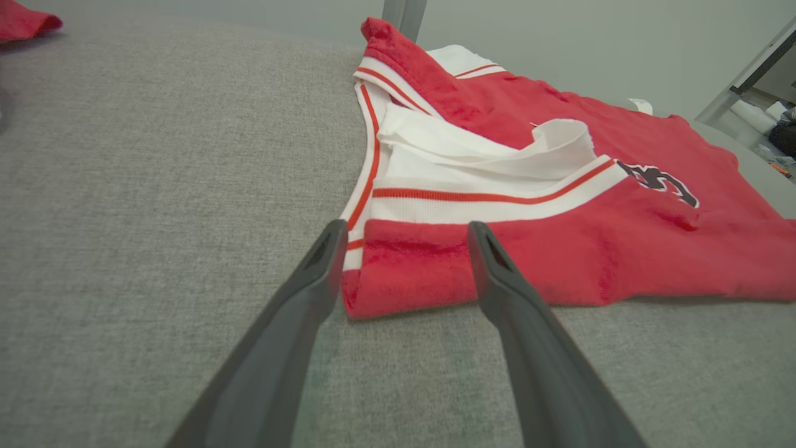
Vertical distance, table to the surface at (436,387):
0cm
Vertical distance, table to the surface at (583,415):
6cm
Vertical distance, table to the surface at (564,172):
2cm
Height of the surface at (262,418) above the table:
5cm
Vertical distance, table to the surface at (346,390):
0cm
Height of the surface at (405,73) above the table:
2cm
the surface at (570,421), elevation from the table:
6cm
